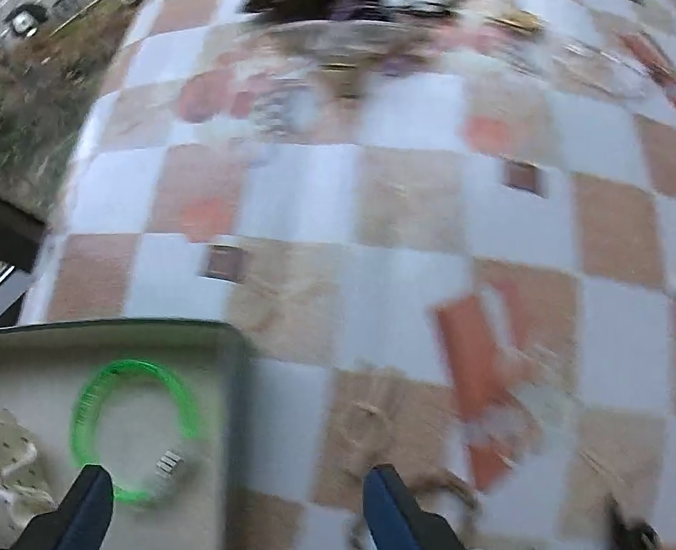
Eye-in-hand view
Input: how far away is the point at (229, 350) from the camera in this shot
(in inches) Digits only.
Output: 7.3
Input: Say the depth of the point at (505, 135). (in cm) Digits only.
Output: 24.7
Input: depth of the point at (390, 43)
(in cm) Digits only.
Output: 27.5
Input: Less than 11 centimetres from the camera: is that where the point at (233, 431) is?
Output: Nope.
